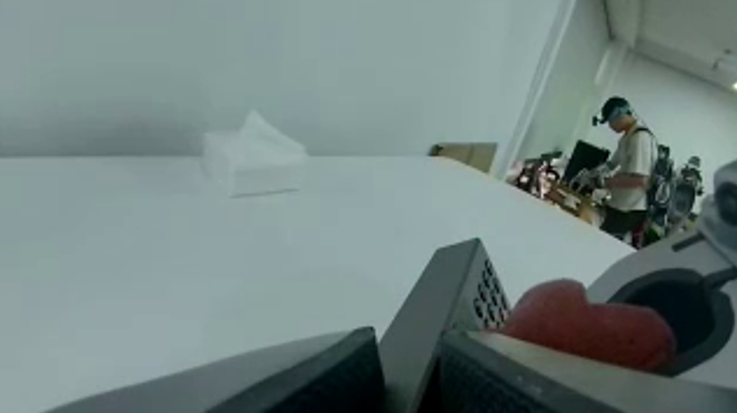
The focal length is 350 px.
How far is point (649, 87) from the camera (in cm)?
427.1
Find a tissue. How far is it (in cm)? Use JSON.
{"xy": [250, 159], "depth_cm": 37.6}
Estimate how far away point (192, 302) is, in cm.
22.7
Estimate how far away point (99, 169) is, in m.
0.324
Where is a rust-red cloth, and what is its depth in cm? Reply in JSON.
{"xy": [619, 334], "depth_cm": 10.0}
